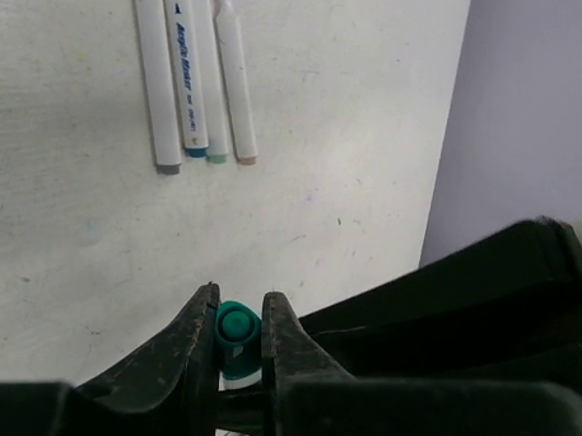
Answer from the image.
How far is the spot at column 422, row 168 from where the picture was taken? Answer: Its depth is about 0.644 metres.
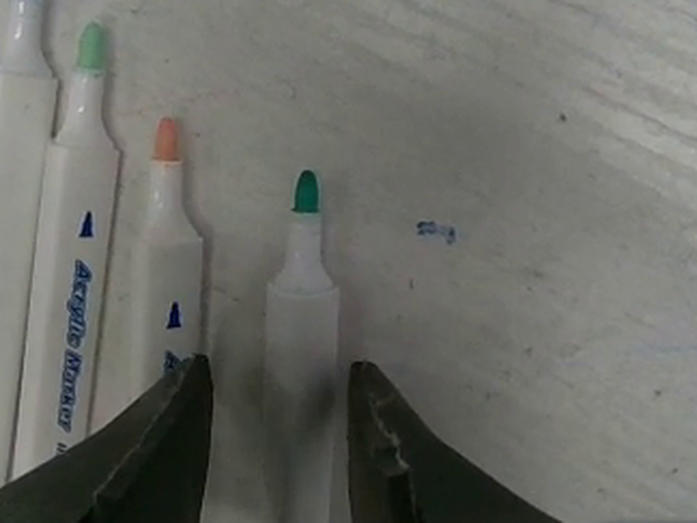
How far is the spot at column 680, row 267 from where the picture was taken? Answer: Its depth is about 0.140 metres.
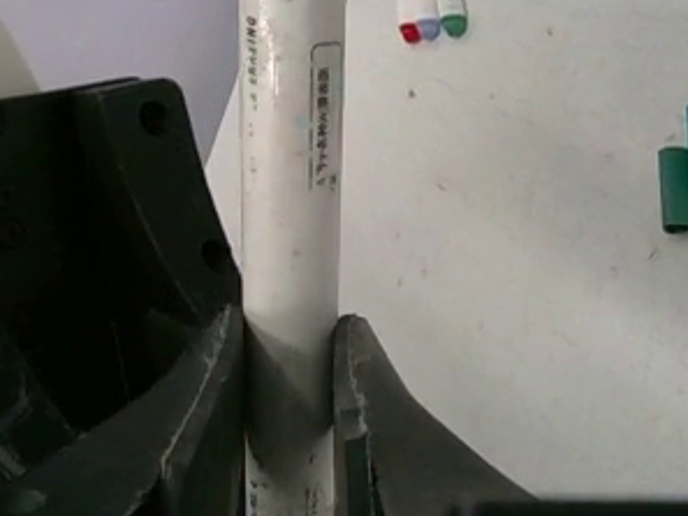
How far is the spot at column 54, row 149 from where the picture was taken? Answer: Its depth is about 0.188 metres.
